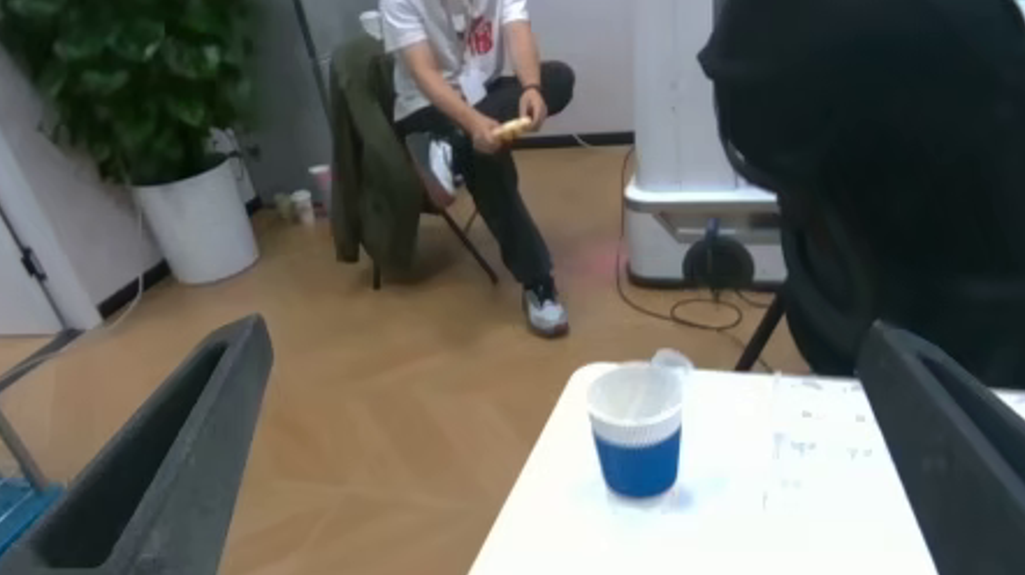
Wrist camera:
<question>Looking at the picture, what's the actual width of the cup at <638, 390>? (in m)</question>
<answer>I'd estimate 0.064 metres.</answer>
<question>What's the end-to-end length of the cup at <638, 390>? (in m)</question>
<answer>That's around 0.103 metres.</answer>
